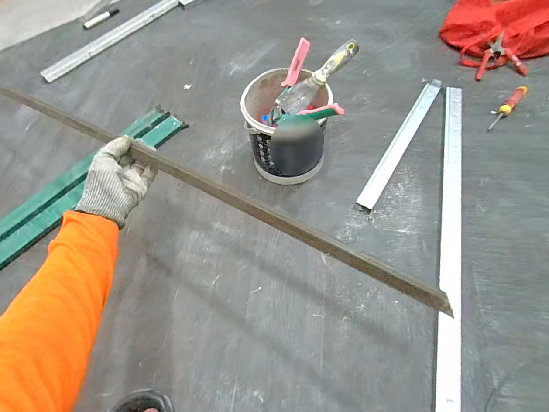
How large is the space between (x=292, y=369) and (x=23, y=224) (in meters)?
0.67

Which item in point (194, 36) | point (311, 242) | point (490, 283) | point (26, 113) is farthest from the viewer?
point (194, 36)

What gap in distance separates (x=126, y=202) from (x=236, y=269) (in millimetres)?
270

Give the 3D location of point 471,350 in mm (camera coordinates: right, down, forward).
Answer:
(357, 261, 540)

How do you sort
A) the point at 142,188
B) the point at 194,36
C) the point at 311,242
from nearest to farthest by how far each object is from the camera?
the point at 311,242 → the point at 142,188 → the point at 194,36

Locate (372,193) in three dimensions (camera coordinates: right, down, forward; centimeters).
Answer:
(22.5, -2.8, 69.7)

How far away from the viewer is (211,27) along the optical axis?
3.427 ft

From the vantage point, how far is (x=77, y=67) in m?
1.00

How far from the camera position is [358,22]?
1025mm

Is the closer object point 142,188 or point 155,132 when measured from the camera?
point 142,188

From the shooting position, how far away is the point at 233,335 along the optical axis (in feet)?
1.94

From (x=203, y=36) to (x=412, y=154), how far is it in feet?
2.54

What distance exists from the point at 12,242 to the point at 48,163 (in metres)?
0.24

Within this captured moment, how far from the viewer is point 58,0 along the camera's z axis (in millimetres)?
1187

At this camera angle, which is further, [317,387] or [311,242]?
[317,387]

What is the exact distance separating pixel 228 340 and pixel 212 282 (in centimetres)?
12.1

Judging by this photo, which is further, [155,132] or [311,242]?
[155,132]

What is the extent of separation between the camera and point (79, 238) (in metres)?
0.39

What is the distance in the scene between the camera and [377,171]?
727 mm

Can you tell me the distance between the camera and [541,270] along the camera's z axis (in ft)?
1.89

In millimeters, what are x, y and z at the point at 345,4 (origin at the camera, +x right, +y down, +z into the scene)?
(249, -703, 1070)

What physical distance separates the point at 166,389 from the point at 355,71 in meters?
0.93

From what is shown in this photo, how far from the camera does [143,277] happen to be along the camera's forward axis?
65.2cm
